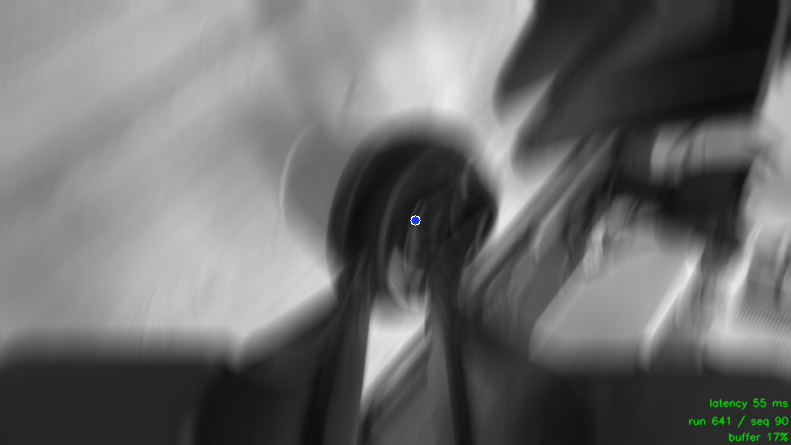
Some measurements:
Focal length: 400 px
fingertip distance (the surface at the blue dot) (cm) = 2.6
